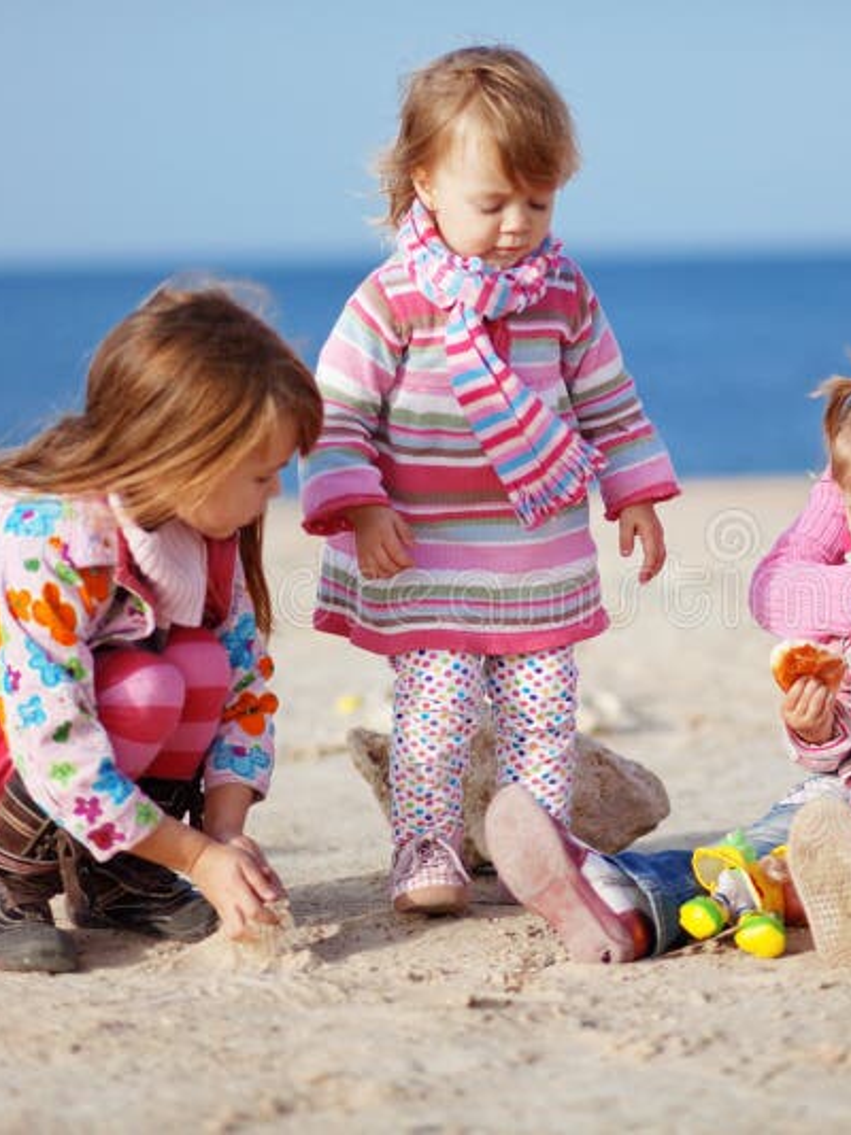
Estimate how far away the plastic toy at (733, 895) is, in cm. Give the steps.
Edges: (739, 832), (740, 951)
Real span ≈ 21.5 cm
Span in pixels = sqrt((740 - 739)^2 + (951 - 832)^2) = 119 px
Focal length ≈ 1780 px
Depth = focal length * real span / span in pixels = 1780 * 21.5 / 119 = 321.6 cm
